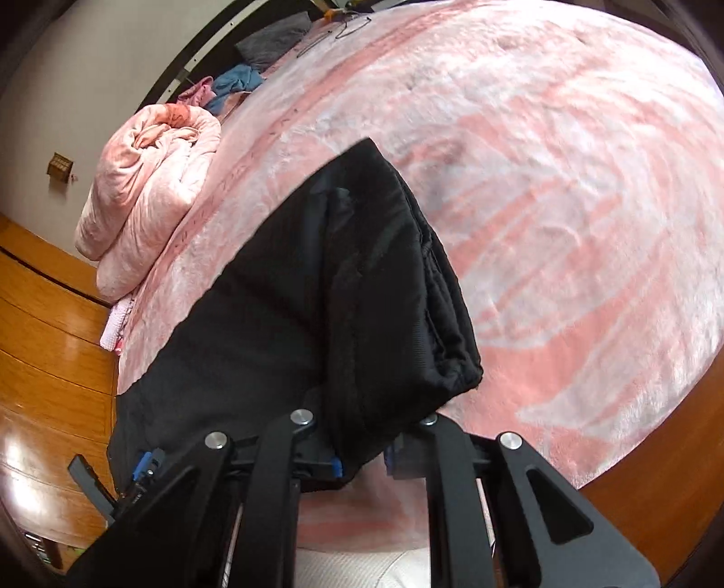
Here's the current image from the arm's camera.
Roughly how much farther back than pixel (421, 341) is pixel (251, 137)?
about 42.3 cm
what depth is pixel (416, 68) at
about 23.9 cm
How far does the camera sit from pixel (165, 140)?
about 60.5 cm
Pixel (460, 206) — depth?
about 14.5 cm
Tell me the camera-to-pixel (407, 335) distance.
about 9.2 cm
